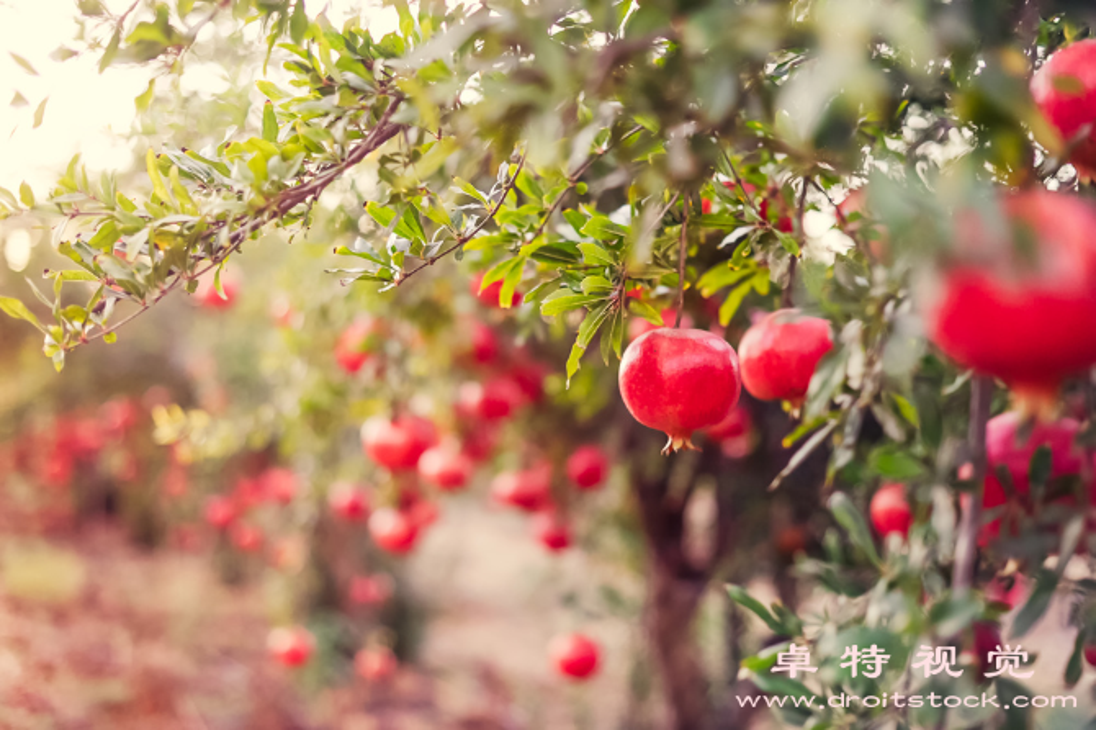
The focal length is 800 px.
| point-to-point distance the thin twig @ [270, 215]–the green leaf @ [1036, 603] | 21.9 inches |
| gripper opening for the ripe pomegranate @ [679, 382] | 3.4 inches |
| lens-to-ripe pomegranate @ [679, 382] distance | 22.9 inches |
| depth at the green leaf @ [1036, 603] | 19.7 inches |
